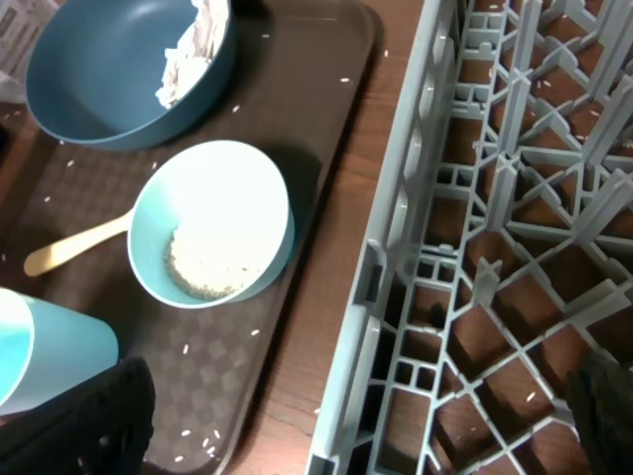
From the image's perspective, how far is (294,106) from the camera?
0.36 meters

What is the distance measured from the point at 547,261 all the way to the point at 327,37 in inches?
10.33

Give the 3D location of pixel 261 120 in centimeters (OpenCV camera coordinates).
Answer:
(-4.6, -9.9, 36.8)

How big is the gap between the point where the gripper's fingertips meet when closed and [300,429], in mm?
209

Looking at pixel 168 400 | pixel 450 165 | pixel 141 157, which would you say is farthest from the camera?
pixel 141 157

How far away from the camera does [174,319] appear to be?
0.33m

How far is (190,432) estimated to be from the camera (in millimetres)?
302

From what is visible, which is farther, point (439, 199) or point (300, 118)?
point (300, 118)

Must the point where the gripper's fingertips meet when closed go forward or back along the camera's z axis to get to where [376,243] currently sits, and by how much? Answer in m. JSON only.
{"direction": "forward", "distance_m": 0.109}

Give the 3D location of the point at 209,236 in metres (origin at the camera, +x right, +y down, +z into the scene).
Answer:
(-0.081, -0.001, 0.334)

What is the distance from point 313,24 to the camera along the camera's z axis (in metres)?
0.39

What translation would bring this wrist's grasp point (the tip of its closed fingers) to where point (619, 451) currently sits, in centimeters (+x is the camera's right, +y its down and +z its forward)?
(5.0, 0.7, -1.8)

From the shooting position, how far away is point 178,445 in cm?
30.2

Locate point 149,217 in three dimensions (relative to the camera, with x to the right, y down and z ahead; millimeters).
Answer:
(-122, -15, 325)

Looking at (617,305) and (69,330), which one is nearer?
(617,305)

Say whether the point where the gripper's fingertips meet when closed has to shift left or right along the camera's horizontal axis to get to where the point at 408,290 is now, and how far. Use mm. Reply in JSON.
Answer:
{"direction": "right", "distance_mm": 51}

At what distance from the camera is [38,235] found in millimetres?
404

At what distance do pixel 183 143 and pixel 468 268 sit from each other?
0.26 meters

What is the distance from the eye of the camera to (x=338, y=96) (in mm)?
352

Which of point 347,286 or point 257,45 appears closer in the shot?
point 347,286

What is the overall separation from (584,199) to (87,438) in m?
0.28

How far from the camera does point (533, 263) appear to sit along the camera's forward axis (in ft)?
0.81

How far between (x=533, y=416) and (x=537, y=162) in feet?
0.54

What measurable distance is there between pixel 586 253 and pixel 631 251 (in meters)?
0.03

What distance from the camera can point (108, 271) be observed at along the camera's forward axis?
0.37m

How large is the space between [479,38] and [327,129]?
0.14m

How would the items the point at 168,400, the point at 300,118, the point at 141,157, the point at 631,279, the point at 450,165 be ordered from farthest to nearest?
1. the point at 141,157
2. the point at 300,118
3. the point at 168,400
4. the point at 450,165
5. the point at 631,279
